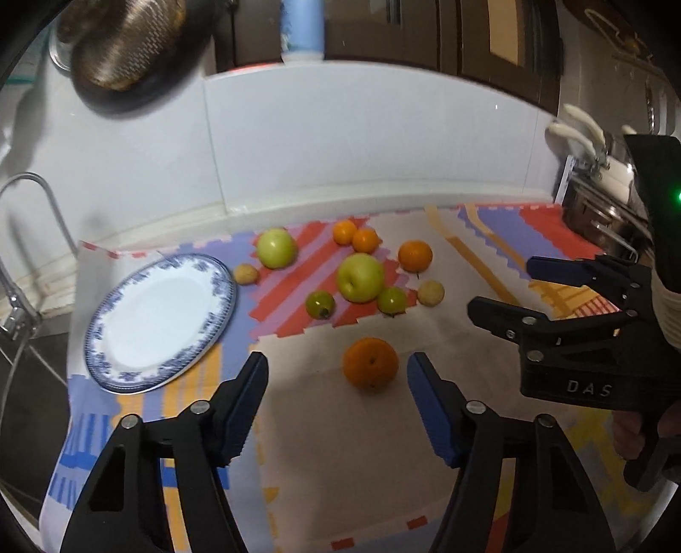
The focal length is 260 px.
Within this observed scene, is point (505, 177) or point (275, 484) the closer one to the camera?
point (275, 484)

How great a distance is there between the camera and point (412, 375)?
10.7 cm

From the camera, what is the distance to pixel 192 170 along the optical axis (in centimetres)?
29.4

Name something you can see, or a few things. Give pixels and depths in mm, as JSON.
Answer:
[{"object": "colourful patterned mat", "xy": [490, 264], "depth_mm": 318}, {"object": "blue-rimmed plate", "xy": [159, 318], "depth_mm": 252}]

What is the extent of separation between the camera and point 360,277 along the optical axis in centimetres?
24.3

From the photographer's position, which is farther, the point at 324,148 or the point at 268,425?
the point at 324,148

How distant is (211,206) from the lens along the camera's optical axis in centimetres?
33.7

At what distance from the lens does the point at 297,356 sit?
22.3 centimetres

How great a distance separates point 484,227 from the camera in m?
0.393

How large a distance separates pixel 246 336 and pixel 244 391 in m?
0.164

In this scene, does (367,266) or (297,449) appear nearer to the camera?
(297,449)

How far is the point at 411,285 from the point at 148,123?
40.4 centimetres

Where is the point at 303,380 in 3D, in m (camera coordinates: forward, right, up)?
(0.206, -0.028, -0.075)

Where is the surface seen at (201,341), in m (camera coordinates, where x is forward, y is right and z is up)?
(0.219, -0.128, -0.050)

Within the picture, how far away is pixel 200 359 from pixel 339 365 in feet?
0.430

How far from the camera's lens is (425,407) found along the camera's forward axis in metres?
0.088

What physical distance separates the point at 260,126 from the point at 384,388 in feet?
1.093

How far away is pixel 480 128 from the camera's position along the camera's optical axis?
0.334 meters
